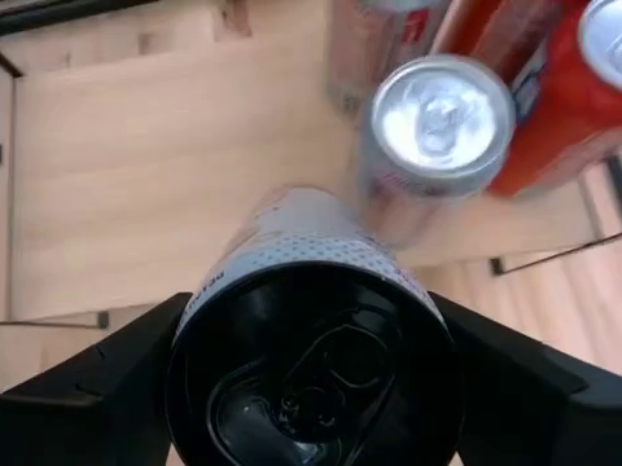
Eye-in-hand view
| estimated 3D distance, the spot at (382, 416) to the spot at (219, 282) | 4.2 cm |
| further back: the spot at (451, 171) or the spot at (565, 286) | the spot at (565, 286) |
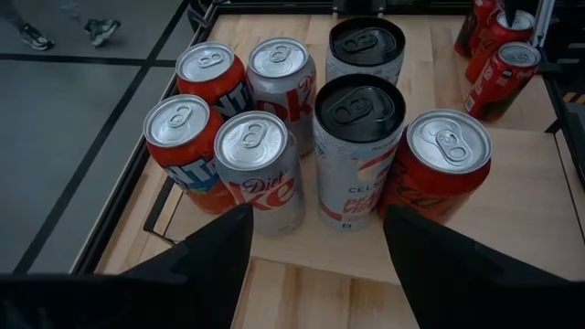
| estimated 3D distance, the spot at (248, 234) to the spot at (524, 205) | 31.4 cm |
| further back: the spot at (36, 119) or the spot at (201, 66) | the spot at (36, 119) |
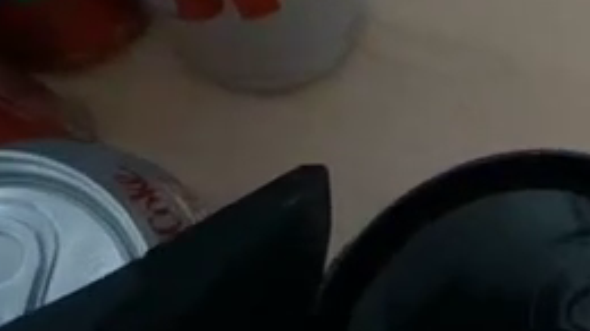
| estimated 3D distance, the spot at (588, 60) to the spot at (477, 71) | 3.9 cm |
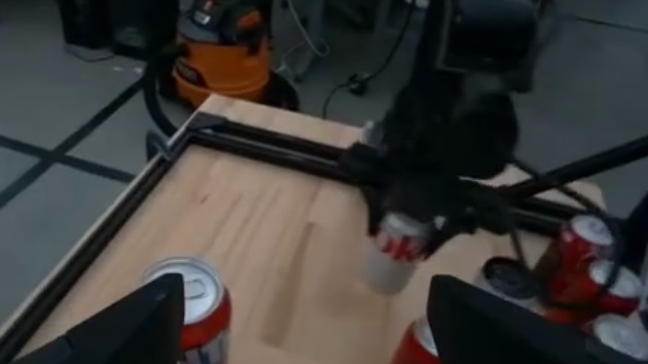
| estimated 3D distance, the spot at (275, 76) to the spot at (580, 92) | 197.1 cm |
